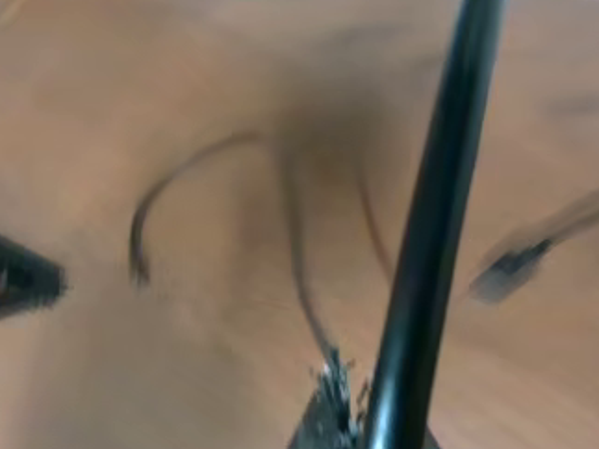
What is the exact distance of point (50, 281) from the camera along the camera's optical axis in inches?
10.88

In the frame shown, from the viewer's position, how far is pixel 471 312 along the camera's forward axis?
1.154 ft

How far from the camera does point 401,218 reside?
15.82 inches

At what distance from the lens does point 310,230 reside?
0.434m

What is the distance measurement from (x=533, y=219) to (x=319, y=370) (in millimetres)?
163

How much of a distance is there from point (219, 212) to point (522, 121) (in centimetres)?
23.9

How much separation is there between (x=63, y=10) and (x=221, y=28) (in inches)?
11.23

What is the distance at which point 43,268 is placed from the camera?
0.274 m

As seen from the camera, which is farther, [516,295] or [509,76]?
[509,76]

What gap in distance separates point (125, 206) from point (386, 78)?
25.5cm

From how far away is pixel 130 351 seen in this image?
1.540ft

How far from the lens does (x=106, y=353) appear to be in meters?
0.481

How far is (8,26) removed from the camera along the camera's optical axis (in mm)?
812

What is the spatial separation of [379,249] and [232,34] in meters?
0.289

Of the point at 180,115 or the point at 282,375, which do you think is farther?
the point at 180,115

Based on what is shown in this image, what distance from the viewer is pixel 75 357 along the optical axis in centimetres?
49.5

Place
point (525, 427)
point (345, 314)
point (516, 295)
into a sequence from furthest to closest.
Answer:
point (345, 314) > point (516, 295) > point (525, 427)

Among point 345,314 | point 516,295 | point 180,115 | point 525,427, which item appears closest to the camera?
point 525,427

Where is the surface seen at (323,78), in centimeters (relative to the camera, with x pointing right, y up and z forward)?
(2.1, 11.9, 49.2)

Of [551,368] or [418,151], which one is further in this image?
[418,151]

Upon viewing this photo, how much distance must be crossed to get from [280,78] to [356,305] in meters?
0.224

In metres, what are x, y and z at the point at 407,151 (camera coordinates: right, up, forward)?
(0.077, 0.052, 0.423)

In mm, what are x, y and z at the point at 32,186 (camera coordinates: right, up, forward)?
(-267, 39, 626)
